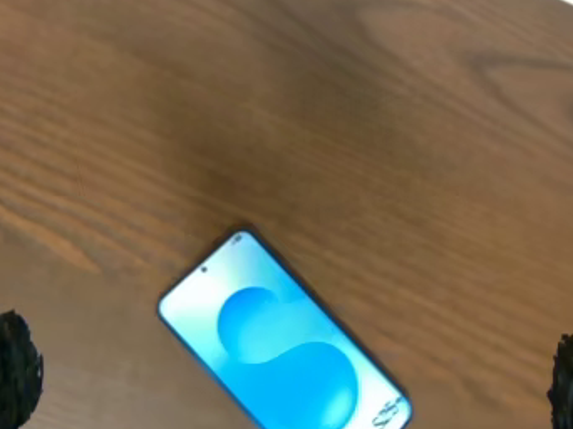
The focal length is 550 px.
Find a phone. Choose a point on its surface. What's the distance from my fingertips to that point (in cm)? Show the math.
Where the fingertips would meet: at (290, 369), depth ~ 9.5 cm
Phone: at (327, 404), depth ~ 32.4 cm
Forward = object depth - fingertip depth = 32.4 - 9.5 = 22.9 cm
Right of the fingertips ~ 2.0 cm
Down from the fingertips ~ 10.2 cm
Total distance = sqrt(forward**2 + right**2 + down**2) = sqrt(22.9**2 + 2.0**2 + 10.2**2) = 25.1 cm
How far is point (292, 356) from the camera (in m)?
0.327
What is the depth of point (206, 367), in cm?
31.8
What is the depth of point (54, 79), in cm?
34.9
